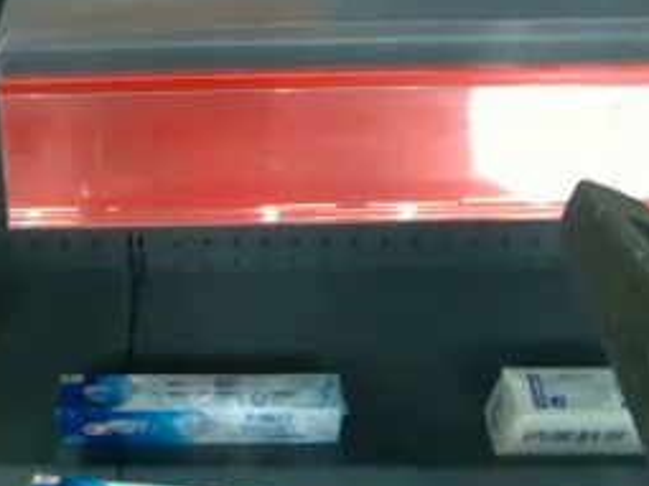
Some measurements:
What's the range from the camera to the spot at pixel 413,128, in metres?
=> 0.228
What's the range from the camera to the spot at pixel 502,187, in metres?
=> 0.238
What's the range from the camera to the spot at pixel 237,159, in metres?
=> 0.222
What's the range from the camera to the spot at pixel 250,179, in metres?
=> 0.224
